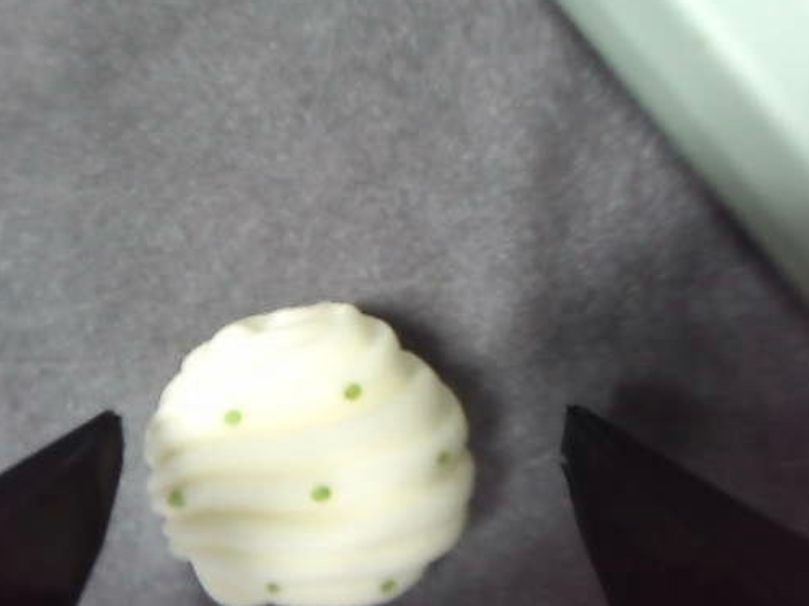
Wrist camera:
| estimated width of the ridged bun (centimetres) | 5 |
